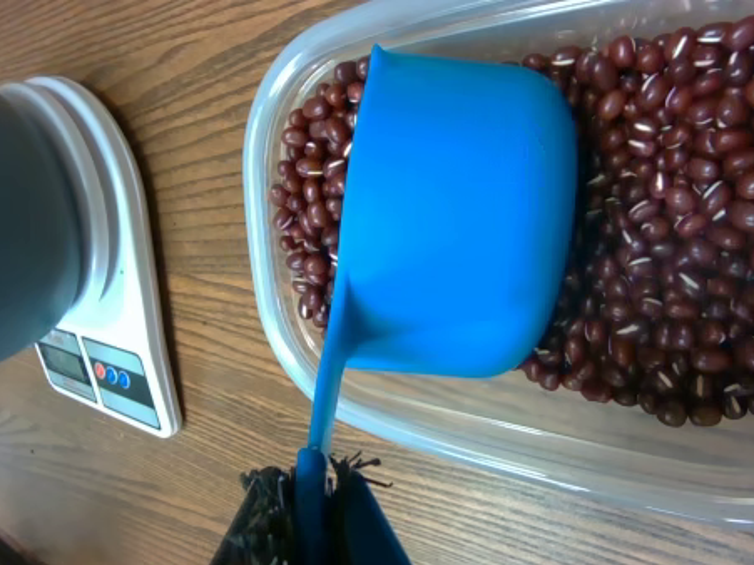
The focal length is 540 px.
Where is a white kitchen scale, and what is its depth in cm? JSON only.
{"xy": [102, 351], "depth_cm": 35.0}
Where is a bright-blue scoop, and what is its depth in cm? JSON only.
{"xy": [440, 224], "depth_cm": 11.5}
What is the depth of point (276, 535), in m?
0.067
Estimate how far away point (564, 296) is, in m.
0.149
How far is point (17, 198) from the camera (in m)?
0.247
